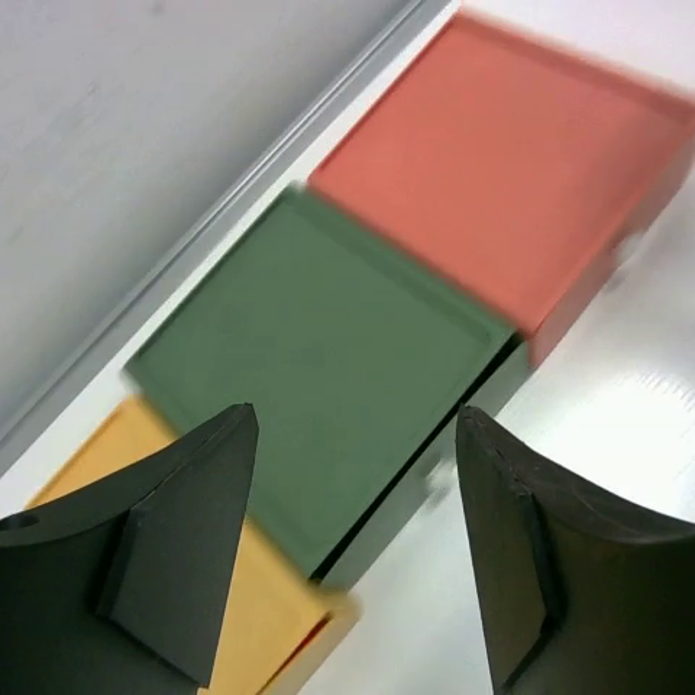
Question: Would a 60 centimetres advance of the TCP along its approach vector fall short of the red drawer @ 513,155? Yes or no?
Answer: No

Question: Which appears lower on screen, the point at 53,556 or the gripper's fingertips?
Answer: The point at 53,556

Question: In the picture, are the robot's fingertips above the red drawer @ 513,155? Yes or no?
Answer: No

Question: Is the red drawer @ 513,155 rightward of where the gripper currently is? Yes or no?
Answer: Yes

